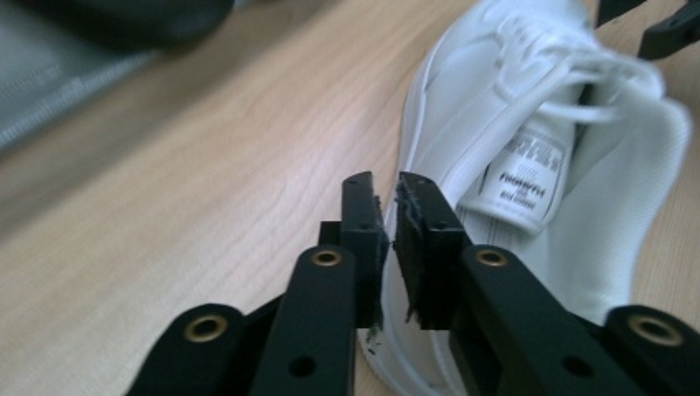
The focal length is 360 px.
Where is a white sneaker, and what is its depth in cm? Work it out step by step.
Location: (510, 63)
Edges: (431, 52), (654, 214)
Span in pixels = sqrt((654 - 431)**2 + (214 - 52)**2) = 276 px
Physical span ~ 14.3 cm
Depth = focal length * physical span / span in pixels = 360 * 14.3 / 276 = 18.7 cm
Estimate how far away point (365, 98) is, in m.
0.236
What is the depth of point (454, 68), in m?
0.201
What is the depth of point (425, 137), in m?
0.189
